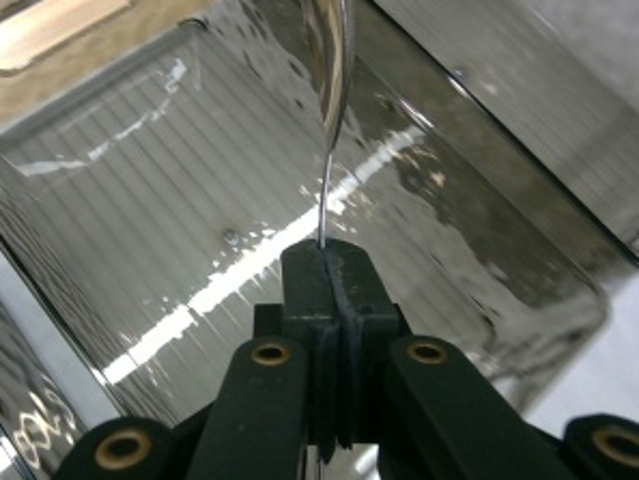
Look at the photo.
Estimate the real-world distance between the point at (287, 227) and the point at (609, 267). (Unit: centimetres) Best guess: 14.4 cm.
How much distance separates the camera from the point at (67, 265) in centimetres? It's about 22.7 cm away.
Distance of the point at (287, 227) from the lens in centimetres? I'd say 24.9 cm.
